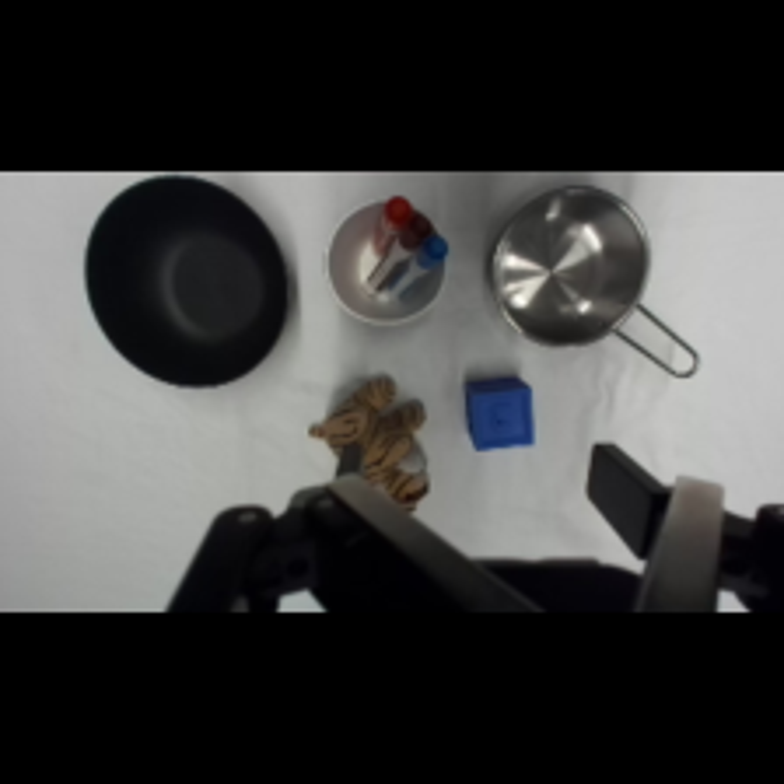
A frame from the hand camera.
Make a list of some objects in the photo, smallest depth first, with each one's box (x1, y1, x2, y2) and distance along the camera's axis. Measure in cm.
1. red-capped bottle: [374, 196, 413, 259]; 29.6 cm
2. blue-capped bottle: [392, 234, 448, 298]; 30.8 cm
3. tiger plush toy: [312, 378, 430, 511]; 39.9 cm
4. blue cube: [466, 378, 536, 452]; 39.9 cm
5. white bowl: [326, 203, 444, 326]; 40.2 cm
6. stainless steel pan: [494, 189, 700, 378]; 41.4 cm
7. black bowl: [88, 178, 287, 388]; 43.1 cm

